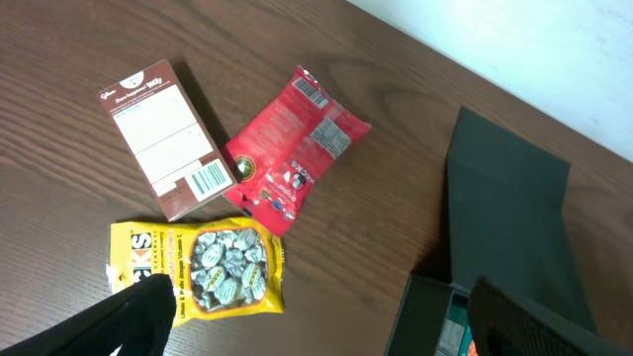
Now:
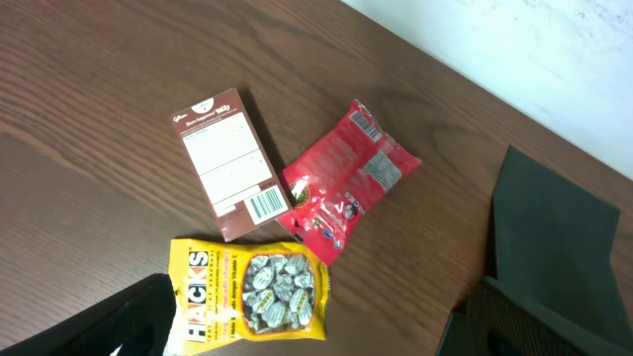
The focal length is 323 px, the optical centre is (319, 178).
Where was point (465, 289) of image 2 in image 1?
[423, 251]
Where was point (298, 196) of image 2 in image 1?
[243, 169]
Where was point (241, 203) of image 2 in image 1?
[182, 180]
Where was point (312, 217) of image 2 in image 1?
[259, 189]
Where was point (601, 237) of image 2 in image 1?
[553, 191]
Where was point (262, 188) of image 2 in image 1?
[203, 163]
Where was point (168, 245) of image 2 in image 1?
[108, 230]
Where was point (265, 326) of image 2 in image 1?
[217, 304]
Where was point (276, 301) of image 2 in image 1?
[227, 277]
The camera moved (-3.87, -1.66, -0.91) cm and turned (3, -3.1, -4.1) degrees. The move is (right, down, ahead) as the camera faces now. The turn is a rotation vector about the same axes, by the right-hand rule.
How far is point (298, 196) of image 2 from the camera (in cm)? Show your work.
Match in image 1: (243, 169)
Lens distortion: small
Without the rotation = (243, 169) rotated by (-3, 3.1, 4.1) degrees = (261, 181)
Shift in x = 261 - 298 = -37 px
Pixels from centre = 261 - 319 = -58 px
Depth = (focal length * move right - pixels from centre * move ahead) / shift = (323 * (-3.87) - (-58) * (-0.91)) / (-37) = (-1250.01 - 52.78) / (-37) = -1302.79 / (-37) = 35.2 cm
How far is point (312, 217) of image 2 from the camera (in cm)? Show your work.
Match in image 1: (259, 189)
Lens distortion: small
Without the rotation = (259, 189) rotated by (-3, 3.1, 4.1) degrees = (276, 202)
Shift in x = 276 - 312 = -36 px
Pixels from centre = 276 - 319 = -43 px
Depth = (focal length * move right - pixels from centre * move ahead) / shift = (323 * (-3.87) - (-43) * (-0.91)) / (-36) = (-1250.01 - 39.13) / (-36) = -1289.14 / (-36) = 35.8 cm
